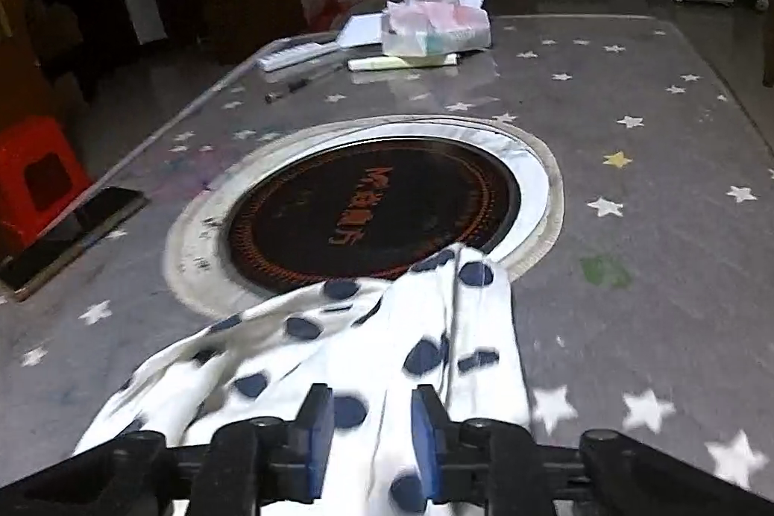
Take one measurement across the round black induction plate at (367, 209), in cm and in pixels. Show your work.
Physical span ≈ 23.2 cm
Opposite edges: (228, 229), (519, 192)
Apparent span = sqrt((519 - 228)^2 + (229 - 192)^2) = 293 px
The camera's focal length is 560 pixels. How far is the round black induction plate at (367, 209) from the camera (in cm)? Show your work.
Depth = focal length * physical span / apparent span = 560 * 23.2 / 293 = 44.3 cm
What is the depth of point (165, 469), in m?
0.081
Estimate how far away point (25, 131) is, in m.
1.648
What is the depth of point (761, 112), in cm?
187.7
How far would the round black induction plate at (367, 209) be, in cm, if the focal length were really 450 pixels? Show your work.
Depth = focal length * physical span / apparent span = 450 * 23.2 / 293 = 35.6 cm
